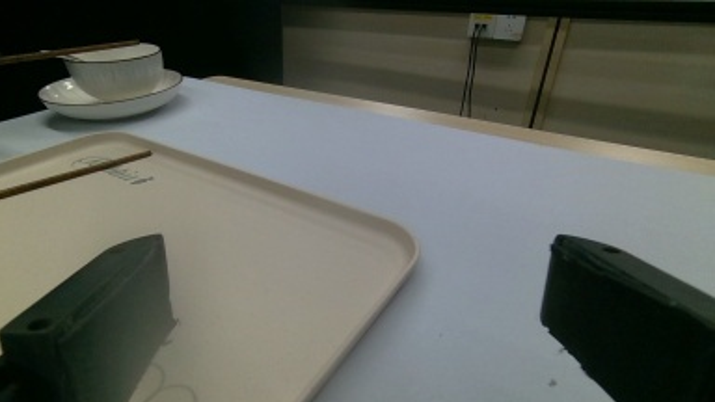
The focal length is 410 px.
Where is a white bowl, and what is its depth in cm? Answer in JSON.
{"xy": [118, 73], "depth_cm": 47.6}
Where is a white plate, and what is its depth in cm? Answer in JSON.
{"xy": [66, 99], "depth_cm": 50.5}
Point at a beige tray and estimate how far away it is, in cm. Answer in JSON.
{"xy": [291, 265], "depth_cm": 25.6}
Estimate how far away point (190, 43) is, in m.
1.239
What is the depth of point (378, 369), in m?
0.192
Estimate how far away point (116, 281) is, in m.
0.068
